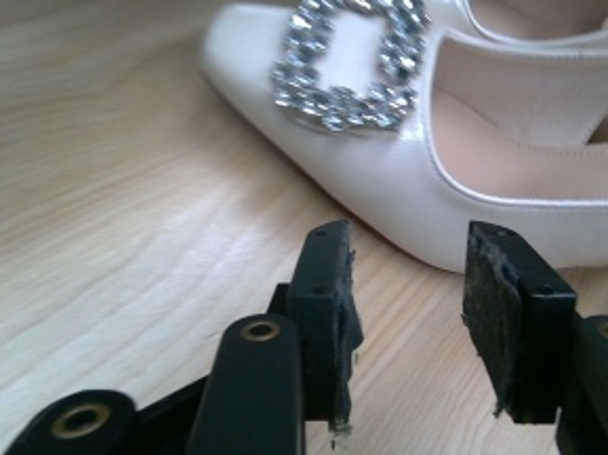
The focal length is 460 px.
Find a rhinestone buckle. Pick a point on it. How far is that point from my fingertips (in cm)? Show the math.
Where the fingertips would meet: at (405, 260), depth ~ 11.2 cm
Rhinestone buckle: at (335, 110), depth ~ 12.9 cm
Ahead = object depth - fingertip depth = 12.9 - 11.2 = 1.7 cm
Right of the fingertips ~ -1.8 cm
Down from the fingertips ~ -4.2 cm
Total distance = sqrt(ahead**2 + right**2 + down**2) = sqrt(1.7**2 + (-1.8)**2 + (-4.2)**2) = 4.9 cm
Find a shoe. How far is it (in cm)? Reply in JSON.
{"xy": [392, 169], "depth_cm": 13.4}
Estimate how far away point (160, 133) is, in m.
0.148
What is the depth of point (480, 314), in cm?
9.5
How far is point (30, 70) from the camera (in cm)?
14.0
